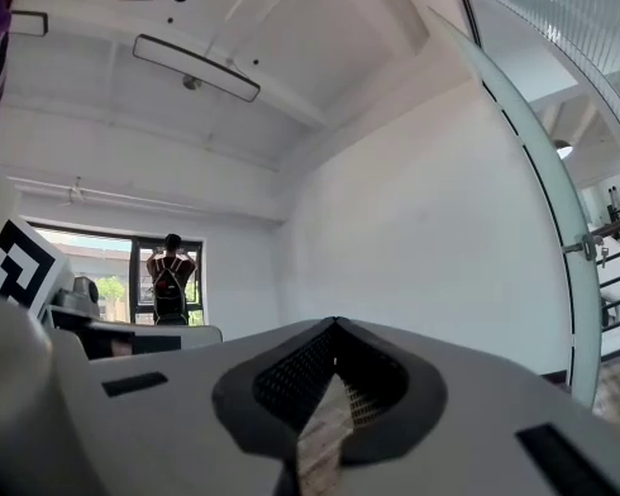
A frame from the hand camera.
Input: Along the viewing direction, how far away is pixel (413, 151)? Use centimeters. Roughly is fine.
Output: 135
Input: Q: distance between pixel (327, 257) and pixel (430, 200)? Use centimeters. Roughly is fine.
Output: 121
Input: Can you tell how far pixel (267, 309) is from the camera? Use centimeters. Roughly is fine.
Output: 276
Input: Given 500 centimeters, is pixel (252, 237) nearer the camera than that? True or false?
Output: True.
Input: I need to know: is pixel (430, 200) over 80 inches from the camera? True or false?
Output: False.
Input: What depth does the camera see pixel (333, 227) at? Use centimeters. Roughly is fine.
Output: 204
